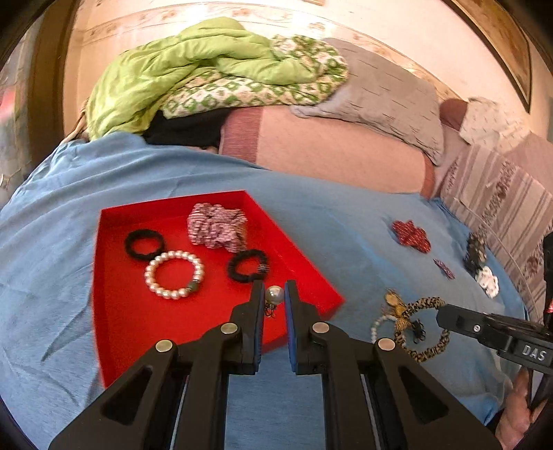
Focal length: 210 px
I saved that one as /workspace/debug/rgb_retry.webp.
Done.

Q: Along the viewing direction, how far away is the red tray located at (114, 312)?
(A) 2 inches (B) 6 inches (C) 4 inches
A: (B)
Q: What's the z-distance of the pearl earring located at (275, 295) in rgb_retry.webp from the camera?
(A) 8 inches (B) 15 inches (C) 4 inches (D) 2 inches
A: (C)
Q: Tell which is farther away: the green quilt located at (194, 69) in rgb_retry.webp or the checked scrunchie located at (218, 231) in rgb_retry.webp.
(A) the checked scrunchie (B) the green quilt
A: (B)
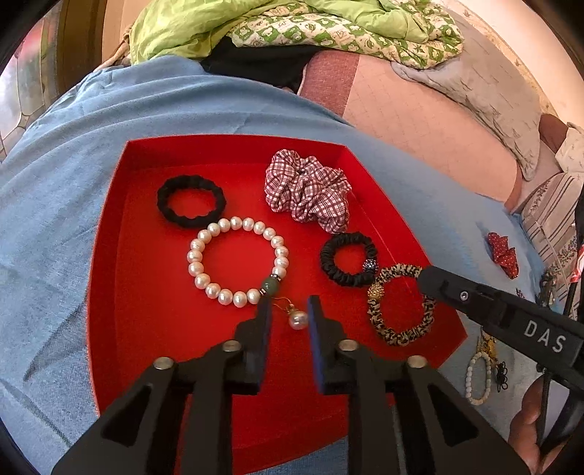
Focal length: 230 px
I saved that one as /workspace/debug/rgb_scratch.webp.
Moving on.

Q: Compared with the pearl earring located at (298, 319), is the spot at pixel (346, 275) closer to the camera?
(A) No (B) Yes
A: (A)
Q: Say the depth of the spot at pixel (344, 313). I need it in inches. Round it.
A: 6 inches
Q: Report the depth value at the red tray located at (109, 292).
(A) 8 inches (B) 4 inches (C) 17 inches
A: (B)
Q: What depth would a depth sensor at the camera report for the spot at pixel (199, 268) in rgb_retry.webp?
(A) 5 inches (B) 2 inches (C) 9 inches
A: (C)
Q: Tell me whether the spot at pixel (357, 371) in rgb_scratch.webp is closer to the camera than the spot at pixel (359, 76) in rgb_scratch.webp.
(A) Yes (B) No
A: (A)
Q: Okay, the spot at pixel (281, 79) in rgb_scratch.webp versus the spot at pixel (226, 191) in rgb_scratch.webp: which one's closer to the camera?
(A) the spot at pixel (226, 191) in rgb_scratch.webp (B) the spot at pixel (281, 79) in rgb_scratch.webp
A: (A)
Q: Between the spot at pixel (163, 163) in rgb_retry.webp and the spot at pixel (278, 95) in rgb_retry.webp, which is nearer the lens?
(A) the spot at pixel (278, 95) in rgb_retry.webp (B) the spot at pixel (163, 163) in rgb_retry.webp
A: (B)
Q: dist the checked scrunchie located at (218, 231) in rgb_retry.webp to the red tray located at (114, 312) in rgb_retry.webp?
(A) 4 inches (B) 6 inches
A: (B)
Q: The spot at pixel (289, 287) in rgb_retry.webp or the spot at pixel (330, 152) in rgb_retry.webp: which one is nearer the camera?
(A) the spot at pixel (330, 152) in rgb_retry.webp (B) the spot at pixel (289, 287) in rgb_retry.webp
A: (B)
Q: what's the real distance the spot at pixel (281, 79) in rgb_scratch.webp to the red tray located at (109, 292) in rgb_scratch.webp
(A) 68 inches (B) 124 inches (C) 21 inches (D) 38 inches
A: (C)
